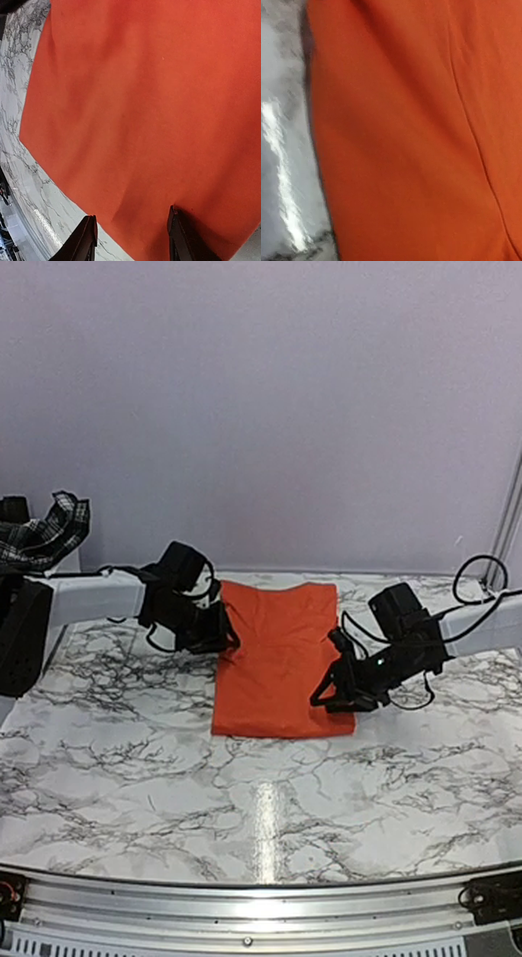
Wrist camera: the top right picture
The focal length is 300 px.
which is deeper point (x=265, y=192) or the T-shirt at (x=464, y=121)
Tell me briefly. Depth comparison of point (x=265, y=192) and the T-shirt at (x=464, y=121): the farther is the T-shirt at (x=464, y=121).
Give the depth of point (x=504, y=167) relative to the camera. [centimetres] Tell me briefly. Point (x=504, y=167) lies at roughly 12.0 centimetres from the camera.
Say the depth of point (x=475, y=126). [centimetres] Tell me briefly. Point (x=475, y=126) has a depth from the camera of 11.5 centimetres.
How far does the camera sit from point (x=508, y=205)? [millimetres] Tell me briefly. Point (x=508, y=205) is at a depth of 119 millimetres.
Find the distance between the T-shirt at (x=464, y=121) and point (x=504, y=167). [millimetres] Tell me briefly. The distance separating the T-shirt at (x=464, y=121) and point (x=504, y=167) is roughly 29 millimetres.
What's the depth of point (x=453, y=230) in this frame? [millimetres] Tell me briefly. Point (x=453, y=230) appears at a camera distance of 106 millimetres.
